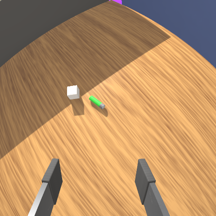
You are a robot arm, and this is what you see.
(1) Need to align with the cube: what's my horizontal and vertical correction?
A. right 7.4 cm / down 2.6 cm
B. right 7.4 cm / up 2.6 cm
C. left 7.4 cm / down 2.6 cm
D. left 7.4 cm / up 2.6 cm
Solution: D
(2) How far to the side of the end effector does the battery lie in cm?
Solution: Left 0.5 cm.
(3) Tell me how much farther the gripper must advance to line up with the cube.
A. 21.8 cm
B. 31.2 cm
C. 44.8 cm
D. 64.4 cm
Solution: B
